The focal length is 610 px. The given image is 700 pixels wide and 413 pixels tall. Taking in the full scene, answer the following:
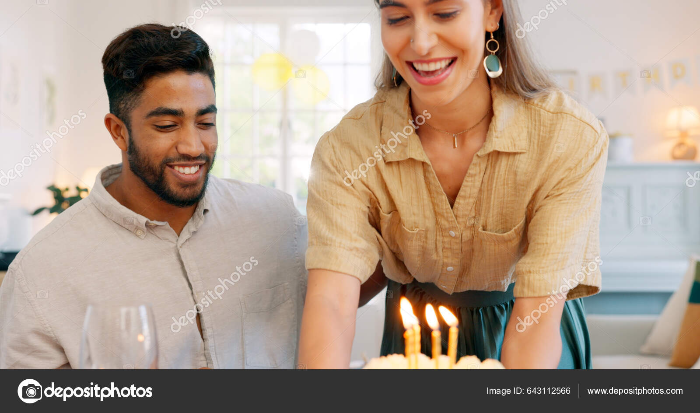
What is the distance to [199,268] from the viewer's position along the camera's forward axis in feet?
4.48

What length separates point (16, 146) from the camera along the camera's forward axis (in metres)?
3.74

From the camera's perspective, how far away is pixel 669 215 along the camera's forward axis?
4520 millimetres

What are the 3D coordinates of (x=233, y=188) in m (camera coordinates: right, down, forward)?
(-0.29, -0.05, 1.53)

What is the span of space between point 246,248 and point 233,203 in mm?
124

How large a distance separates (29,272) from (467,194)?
876 millimetres

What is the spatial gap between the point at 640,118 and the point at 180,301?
4449mm

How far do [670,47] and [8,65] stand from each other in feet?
15.5

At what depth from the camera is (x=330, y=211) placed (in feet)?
3.52

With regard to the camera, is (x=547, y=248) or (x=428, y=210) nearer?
(x=547, y=248)

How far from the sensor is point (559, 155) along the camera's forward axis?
1.04 meters

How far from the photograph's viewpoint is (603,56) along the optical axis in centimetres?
481

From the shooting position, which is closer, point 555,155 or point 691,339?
point 555,155

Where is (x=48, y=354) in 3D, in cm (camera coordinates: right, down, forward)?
(-60, 29, 121)

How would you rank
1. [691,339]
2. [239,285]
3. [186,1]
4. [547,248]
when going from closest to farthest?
[547,248]
[239,285]
[691,339]
[186,1]

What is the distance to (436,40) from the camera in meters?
1.02

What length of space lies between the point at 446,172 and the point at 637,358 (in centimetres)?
231

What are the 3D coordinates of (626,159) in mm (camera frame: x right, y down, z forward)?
(2035, -343, 4512)

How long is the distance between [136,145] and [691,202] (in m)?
4.38

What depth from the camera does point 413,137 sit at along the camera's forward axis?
3.77ft

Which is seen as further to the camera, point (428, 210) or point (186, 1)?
point (186, 1)

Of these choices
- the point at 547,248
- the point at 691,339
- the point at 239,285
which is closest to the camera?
the point at 547,248

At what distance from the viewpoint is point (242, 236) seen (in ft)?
4.73
